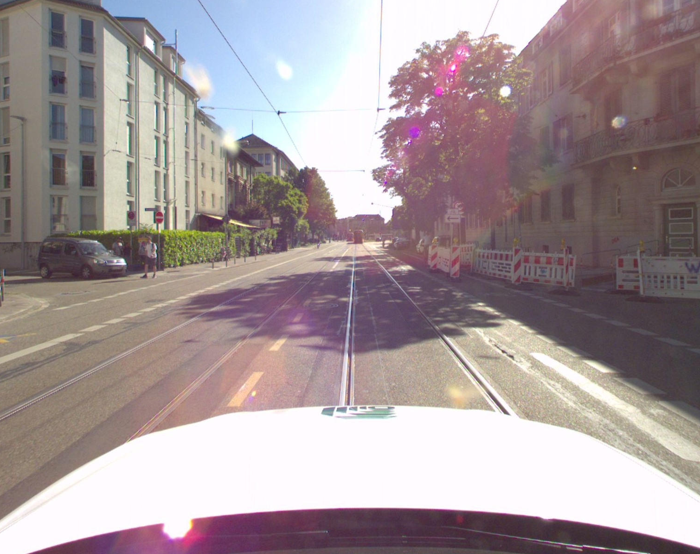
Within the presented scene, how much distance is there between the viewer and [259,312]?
9.26m

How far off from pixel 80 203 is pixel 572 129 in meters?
27.6

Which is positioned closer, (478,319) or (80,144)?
(478,319)

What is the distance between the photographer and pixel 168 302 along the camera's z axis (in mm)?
11294

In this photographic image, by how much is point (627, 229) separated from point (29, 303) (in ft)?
66.1

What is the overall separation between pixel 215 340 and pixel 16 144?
2753 cm

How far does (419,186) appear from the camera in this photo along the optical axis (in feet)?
112

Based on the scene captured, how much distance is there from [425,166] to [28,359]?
71.4 ft

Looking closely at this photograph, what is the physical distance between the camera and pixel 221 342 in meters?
6.90

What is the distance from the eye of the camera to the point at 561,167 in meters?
22.0

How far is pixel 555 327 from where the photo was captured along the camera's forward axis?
7486 millimetres

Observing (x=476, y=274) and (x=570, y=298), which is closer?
(x=570, y=298)

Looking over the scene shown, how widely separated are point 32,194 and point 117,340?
969 inches

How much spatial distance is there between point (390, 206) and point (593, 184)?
4450cm

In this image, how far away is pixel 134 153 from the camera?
30.9m

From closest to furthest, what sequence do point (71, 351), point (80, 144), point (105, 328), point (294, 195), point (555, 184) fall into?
point (71, 351), point (105, 328), point (555, 184), point (80, 144), point (294, 195)

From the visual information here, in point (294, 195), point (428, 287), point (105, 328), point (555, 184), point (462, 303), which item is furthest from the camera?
point (294, 195)

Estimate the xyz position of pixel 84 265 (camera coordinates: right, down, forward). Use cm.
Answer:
(-1140, -52, 1939)

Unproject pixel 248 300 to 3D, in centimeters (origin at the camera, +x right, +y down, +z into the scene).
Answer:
(-250, 54, 1119)

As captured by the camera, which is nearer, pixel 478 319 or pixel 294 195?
pixel 478 319

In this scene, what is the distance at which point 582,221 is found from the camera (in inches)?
796

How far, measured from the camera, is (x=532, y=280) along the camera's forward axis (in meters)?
14.8

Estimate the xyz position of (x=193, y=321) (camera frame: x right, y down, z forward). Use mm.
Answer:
(-2994, 806, 8728)
